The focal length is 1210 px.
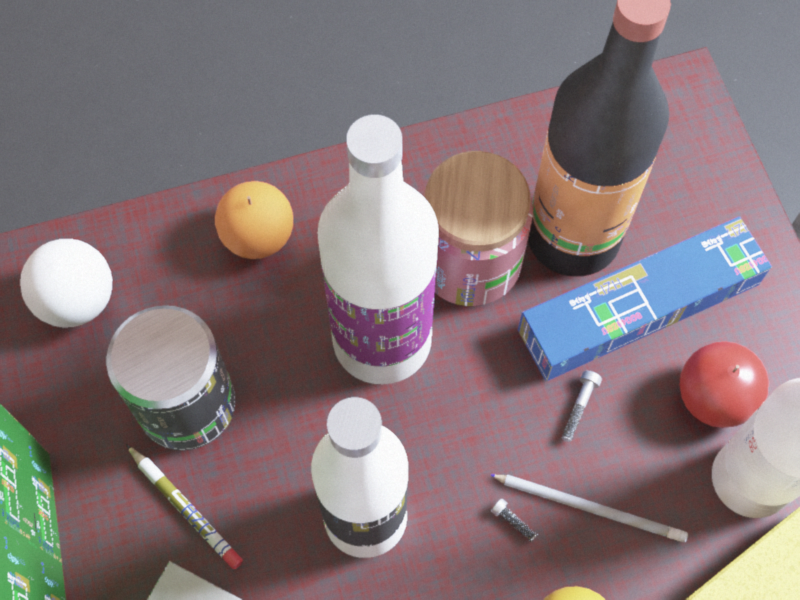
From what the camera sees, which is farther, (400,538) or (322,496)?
(400,538)

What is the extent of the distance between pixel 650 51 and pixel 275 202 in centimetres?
32.8

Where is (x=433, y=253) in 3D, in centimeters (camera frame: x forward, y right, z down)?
(75.8, 2.1, -2.9)

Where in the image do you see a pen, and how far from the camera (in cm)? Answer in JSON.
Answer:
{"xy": [186, 509], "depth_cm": 87.2}

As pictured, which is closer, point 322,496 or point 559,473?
point 322,496

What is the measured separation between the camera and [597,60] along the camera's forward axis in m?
0.755

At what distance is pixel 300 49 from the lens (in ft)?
6.918

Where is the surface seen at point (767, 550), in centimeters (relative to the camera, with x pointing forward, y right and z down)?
(83.0, 25.2, 17.2)

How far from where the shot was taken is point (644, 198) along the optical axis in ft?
3.218

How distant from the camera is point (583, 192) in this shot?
32.63 inches

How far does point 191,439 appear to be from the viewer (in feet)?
2.865

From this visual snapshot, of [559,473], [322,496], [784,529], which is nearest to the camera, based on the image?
[322,496]

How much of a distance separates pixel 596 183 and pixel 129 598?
43.7 centimetres

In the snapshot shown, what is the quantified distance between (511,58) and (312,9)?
364mm

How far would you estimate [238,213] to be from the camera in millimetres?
915

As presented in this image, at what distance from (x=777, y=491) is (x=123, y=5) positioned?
166.1 centimetres

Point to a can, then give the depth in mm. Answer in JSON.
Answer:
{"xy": [172, 377], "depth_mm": 805}

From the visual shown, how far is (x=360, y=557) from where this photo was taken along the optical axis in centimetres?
86.8

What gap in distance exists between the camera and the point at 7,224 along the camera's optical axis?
1.977 m
